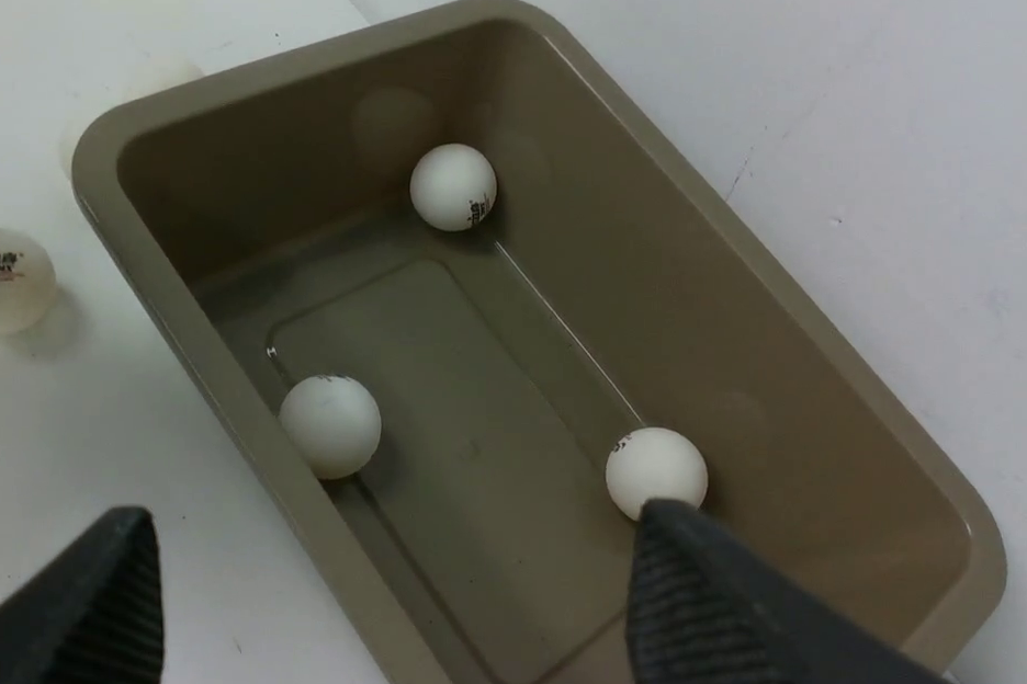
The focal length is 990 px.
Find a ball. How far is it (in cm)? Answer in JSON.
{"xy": [328, 414], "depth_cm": 36.7}
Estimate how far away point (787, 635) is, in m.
0.09
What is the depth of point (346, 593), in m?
0.28
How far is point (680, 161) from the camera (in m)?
0.41
